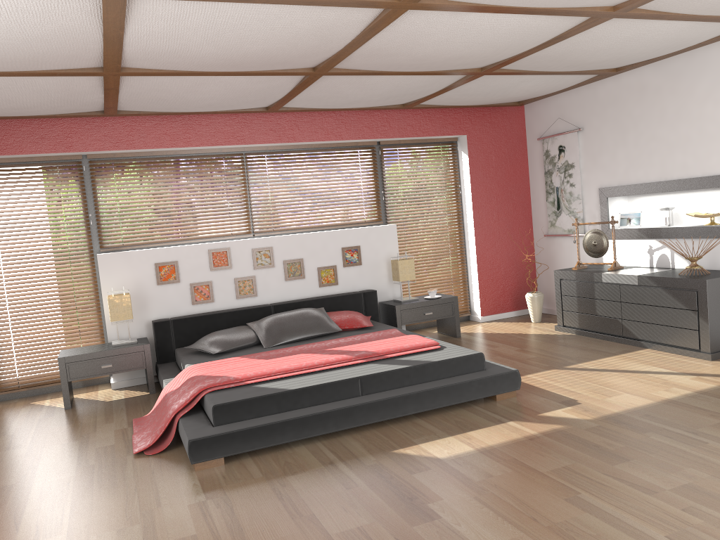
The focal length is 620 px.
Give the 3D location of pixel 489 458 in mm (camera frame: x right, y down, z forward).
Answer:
(667, 976, 3224)

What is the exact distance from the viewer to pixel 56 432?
4.41 metres

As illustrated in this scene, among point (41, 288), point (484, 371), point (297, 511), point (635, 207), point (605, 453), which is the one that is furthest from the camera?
point (635, 207)

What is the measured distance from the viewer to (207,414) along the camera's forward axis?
3.79 metres

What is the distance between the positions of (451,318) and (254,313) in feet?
6.59

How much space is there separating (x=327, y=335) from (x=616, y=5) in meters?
3.30

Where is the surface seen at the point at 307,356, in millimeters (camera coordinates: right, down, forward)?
(-372, 612, 4430)

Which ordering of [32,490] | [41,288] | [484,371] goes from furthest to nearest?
1. [41,288]
2. [484,371]
3. [32,490]

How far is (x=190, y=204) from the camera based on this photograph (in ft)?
19.6

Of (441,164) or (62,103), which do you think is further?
(441,164)

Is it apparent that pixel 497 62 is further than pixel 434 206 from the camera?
No

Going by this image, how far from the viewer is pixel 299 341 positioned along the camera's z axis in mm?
5292

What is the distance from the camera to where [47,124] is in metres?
5.34

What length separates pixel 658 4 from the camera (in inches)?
144

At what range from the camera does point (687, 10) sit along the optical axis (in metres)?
3.80

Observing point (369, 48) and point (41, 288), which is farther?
point (41, 288)

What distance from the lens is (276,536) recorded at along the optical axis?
8.63 ft

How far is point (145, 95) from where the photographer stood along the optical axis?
462 cm

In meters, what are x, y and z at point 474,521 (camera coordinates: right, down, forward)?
(0.48, 1.05, 2.59)

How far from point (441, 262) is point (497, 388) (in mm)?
3063

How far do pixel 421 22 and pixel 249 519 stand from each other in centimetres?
276

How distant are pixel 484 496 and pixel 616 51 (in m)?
3.38

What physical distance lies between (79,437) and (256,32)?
2.90m
